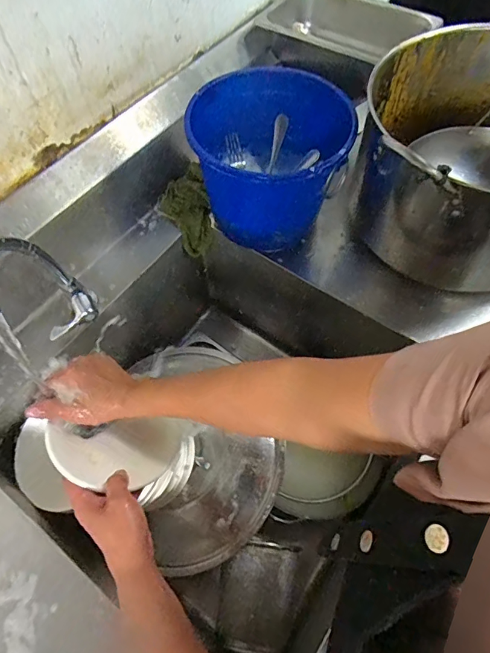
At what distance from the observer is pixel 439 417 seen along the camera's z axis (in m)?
0.252

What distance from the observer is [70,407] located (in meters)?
0.466

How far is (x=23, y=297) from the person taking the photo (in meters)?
0.571

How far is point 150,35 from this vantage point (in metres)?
0.580

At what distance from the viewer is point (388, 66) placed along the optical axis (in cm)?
56.8

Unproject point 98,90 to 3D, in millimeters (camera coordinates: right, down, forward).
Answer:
(-193, -310, 558)

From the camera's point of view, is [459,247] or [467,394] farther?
[459,247]

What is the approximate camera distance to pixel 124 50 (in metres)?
0.557

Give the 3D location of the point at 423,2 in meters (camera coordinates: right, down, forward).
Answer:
(0.663, -1.202, 1.579)

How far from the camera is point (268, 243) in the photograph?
2.107 ft

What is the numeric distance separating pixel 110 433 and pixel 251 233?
0.346 meters

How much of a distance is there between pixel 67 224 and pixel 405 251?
20.71 inches

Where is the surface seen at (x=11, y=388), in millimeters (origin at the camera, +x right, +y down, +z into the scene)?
(-309, 82, 563)

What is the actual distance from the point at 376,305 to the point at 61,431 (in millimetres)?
437

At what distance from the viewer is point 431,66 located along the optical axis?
0.617 m

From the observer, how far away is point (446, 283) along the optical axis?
71.8cm

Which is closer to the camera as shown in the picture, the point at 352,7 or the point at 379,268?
the point at 379,268

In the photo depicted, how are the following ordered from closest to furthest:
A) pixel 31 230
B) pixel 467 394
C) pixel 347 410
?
pixel 467 394 → pixel 347 410 → pixel 31 230

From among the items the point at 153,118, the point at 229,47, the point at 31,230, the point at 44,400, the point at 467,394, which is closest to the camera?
the point at 467,394

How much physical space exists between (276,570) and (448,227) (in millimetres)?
557

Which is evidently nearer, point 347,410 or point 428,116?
point 347,410

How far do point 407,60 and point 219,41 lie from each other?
0.294 m

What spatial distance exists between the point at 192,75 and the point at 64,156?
24.8cm
